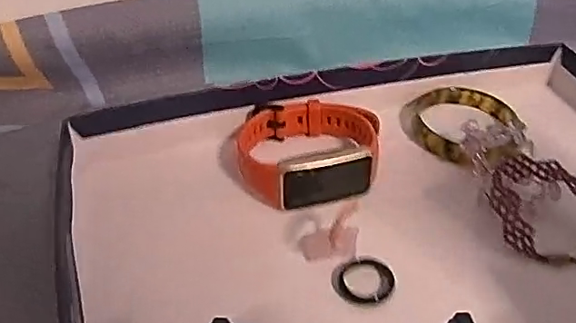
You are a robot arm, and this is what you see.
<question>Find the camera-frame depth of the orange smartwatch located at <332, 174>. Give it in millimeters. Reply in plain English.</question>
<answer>The distance between the lens and the orange smartwatch located at <332, 174> is 241 millimeters.</answer>
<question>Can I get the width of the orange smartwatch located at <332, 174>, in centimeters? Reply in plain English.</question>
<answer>Edge to edge, the orange smartwatch located at <332, 174> spans 6.2 centimeters.</answer>
